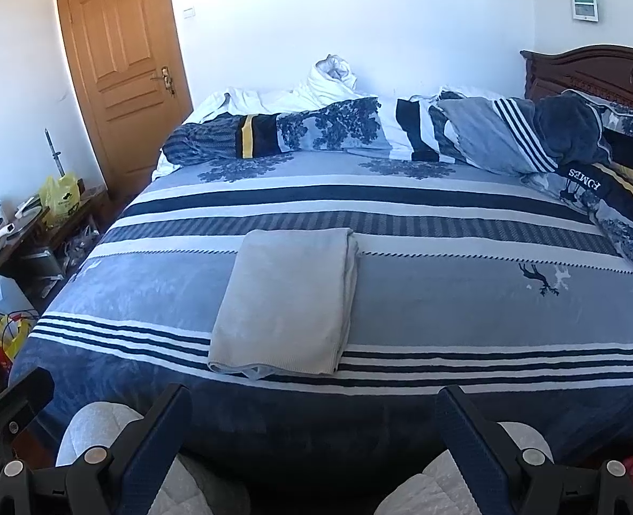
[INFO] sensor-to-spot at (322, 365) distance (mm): 468
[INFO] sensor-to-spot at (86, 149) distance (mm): 2232
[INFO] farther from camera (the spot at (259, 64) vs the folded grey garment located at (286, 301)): spot at (259, 64)
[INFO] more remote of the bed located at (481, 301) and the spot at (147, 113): spot at (147, 113)
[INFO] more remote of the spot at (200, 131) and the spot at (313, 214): spot at (200, 131)
